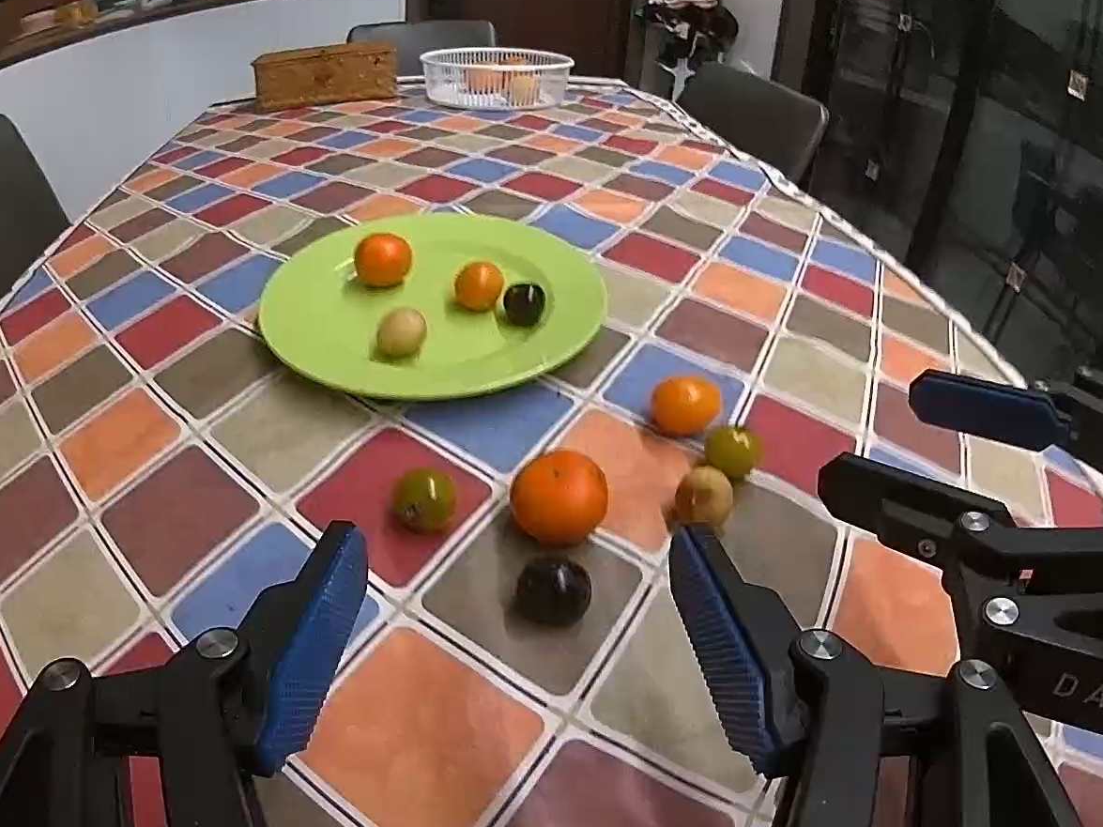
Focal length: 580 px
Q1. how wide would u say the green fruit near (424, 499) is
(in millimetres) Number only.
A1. 27

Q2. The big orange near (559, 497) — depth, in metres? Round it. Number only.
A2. 0.22

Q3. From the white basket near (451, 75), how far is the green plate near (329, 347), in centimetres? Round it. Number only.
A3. 67

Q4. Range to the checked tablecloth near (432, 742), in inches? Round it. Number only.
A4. 7

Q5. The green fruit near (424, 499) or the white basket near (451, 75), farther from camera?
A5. white basket

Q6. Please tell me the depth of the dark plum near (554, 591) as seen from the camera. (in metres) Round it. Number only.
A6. 0.20

